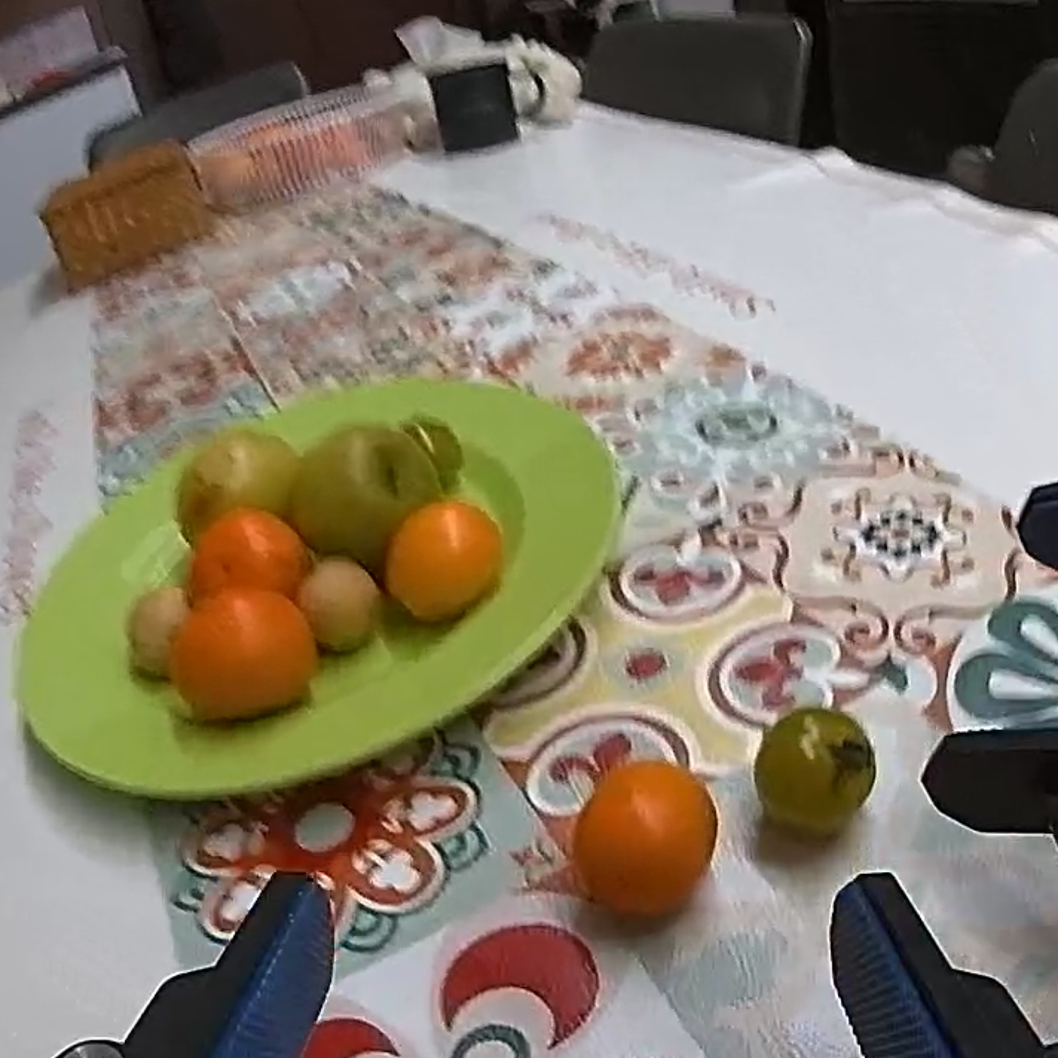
[INFO] true width of the small green fruit: 2.8 cm.
[INFO] d(the green plate at (549, 520), the small green fruit at (812, 768)): 13.3 cm.
[INFO] camera proximity the green plate vs the small green fruit: The small green fruit.
